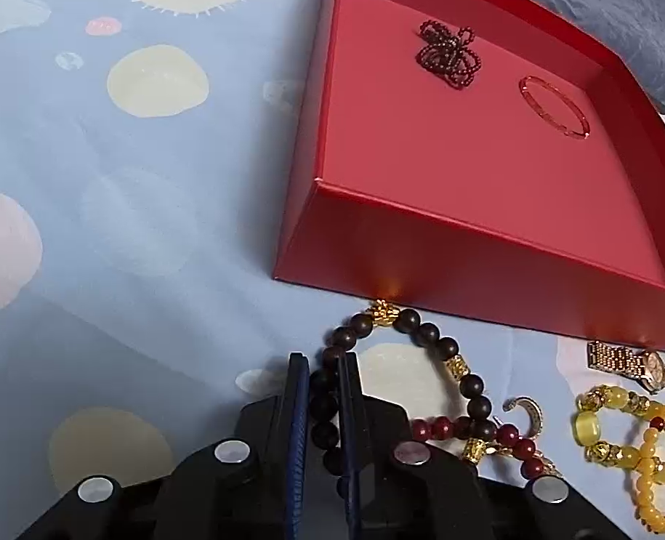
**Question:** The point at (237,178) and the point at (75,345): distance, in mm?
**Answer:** 82 mm

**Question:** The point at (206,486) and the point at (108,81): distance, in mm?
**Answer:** 167 mm

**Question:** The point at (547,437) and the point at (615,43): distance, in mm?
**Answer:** 992 mm

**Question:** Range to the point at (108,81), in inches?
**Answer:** 6.3 in

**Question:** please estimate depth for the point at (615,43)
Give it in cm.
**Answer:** 75.3 cm

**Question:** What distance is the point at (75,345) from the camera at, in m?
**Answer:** 0.111 m

